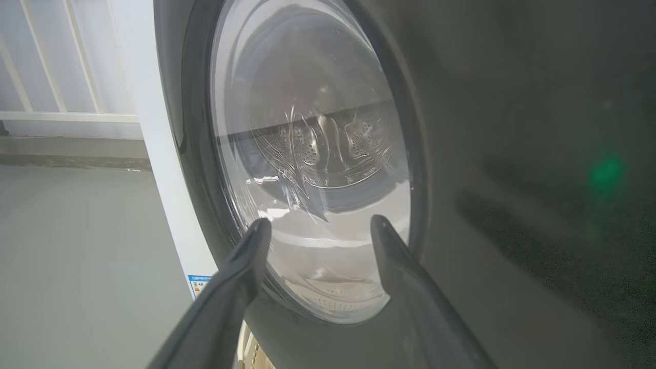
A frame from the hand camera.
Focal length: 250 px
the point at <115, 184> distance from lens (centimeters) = 106.9
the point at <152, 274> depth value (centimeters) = 67.3
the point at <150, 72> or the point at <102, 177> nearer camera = point at <150, 72>
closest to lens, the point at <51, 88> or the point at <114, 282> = point at <114, 282>
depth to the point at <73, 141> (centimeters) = 122.2
